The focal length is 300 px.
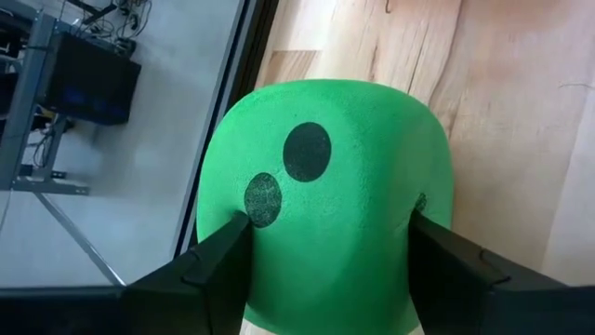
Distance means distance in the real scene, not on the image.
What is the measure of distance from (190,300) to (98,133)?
2.482 metres

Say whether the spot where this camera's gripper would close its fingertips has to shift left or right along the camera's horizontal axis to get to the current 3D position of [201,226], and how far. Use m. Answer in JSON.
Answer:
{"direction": "left", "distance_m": 0.044}

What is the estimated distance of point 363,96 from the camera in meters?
0.083

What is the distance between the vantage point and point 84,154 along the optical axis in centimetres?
217.8

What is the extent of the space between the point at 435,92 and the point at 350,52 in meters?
0.043

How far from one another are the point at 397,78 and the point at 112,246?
2.168m

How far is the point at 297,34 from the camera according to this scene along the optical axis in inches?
5.97

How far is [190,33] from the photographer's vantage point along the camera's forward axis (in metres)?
1.610

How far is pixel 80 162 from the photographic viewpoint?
7.237ft

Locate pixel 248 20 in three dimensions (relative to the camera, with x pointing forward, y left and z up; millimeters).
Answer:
(169, 29, 85)

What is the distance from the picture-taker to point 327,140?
81 mm

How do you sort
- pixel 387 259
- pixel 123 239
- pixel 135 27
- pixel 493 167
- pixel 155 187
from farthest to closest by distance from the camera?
pixel 135 27, pixel 123 239, pixel 155 187, pixel 493 167, pixel 387 259

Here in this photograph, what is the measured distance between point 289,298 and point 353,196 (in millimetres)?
34

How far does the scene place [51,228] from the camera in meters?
2.333

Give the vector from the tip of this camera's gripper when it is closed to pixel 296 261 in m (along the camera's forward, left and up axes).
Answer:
(-0.027, 0.011, -0.006)

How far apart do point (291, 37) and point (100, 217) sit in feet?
7.427

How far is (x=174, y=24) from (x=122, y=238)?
1.292 meters

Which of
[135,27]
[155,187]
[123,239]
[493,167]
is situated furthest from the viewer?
[135,27]

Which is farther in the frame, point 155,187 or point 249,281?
point 155,187

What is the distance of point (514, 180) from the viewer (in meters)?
0.098

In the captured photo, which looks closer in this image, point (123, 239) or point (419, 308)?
point (419, 308)

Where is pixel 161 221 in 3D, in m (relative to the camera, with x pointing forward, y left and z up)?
(1.599, 0.740, -0.270)

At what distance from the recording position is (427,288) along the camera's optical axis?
8.2cm

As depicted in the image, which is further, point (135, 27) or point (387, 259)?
point (135, 27)

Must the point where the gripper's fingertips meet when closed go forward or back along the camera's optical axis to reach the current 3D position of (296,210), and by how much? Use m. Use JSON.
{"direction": "back", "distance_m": 0.027}

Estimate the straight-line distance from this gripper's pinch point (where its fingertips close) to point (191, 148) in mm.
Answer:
1520

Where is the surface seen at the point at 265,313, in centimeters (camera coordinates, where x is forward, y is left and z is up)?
(8.8, 1.0, -4.2)
